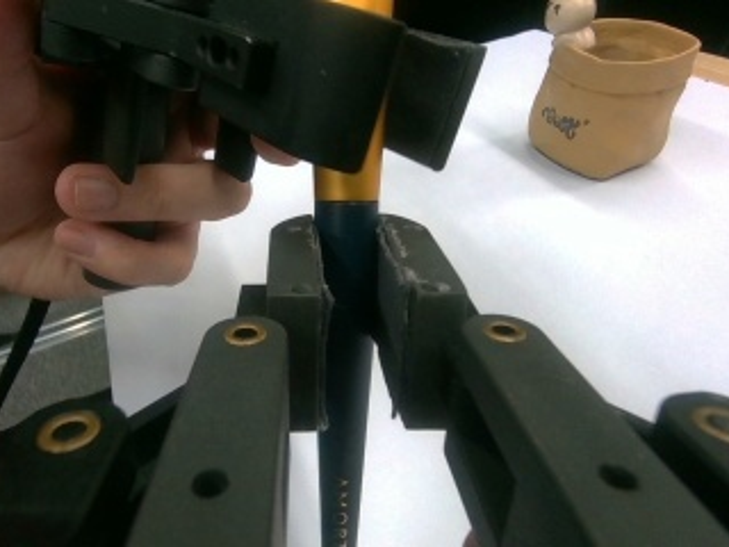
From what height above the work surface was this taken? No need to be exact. Around 8 inches
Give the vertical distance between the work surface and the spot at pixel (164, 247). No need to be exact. Around 4 inches
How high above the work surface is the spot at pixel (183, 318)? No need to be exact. Around 0 inches
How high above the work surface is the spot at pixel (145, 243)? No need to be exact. Around 4 inches
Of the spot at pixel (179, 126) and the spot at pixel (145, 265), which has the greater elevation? The spot at pixel (179, 126)
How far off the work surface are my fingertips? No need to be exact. Around 4 inches
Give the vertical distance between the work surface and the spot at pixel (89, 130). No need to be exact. Around 5 inches
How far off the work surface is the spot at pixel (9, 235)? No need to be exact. Around 4 inches
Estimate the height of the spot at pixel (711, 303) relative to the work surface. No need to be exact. Around 0 inches
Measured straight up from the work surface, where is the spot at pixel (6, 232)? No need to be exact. Around 4 inches
